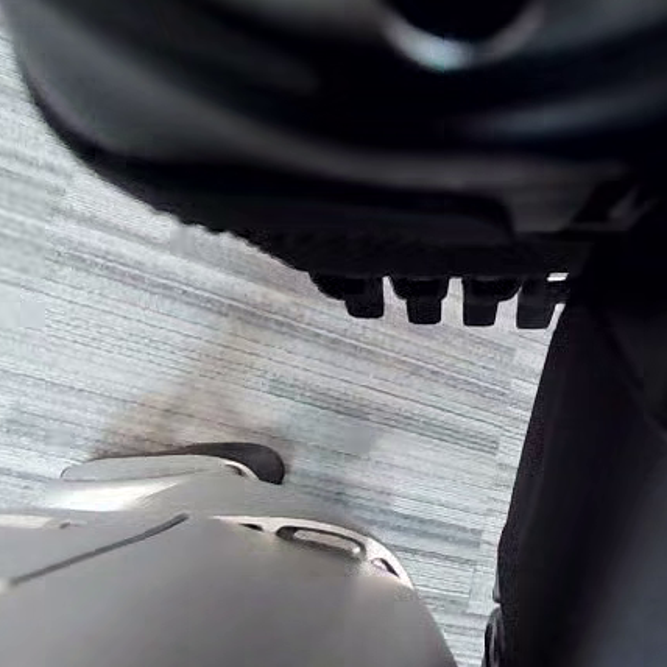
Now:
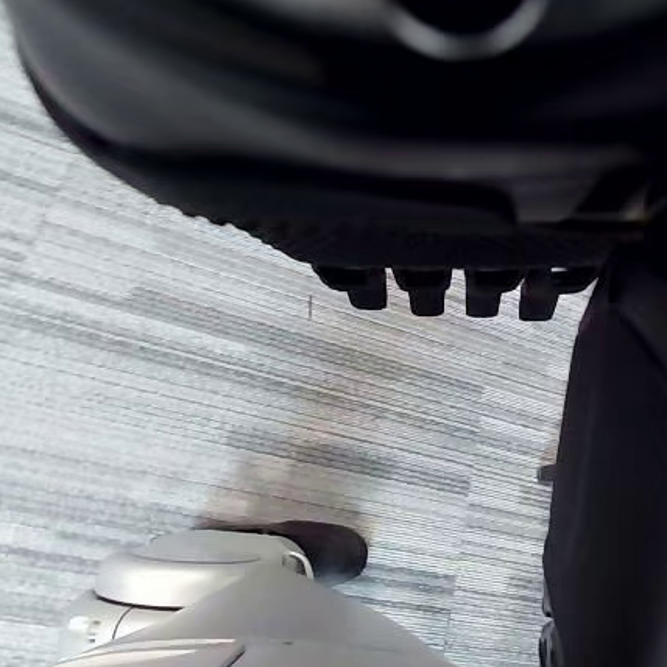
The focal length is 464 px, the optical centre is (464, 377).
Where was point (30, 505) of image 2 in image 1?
[78, 442]
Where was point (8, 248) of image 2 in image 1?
[48, 181]
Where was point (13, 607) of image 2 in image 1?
hidden
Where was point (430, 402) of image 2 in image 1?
[464, 362]
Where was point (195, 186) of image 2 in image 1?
on the gripper
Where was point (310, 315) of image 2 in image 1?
hidden
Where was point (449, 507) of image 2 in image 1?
[478, 465]
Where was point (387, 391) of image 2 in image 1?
[423, 349]
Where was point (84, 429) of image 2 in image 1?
[131, 370]
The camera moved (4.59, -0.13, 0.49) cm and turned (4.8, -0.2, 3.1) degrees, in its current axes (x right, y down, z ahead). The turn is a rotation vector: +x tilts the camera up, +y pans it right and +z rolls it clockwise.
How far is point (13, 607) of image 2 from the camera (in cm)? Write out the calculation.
Match in image 1: hidden, so can't triangulate
Depth by eye ≈ 42.6 cm
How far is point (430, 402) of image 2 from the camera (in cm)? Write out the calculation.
Match in image 1: (464, 362)
Lens distortion: small
Corrected for the turn = (464, 362) rotated by (-4.8, 0.2, -3.1) degrees = (466, 401)
Shift in x = 466 − 430 = 36 px
Pixels from centre = 466 − 464 = 2 px
Depth = (focal length × move right − pixels from centre × move ahead) ÷ shift = (464 × 4.59 − 2 × 0.49) ÷ 36 = (2129.76 − 0.98) ÷ 36 = 2128.78 ÷ 36 = 59.1 cm
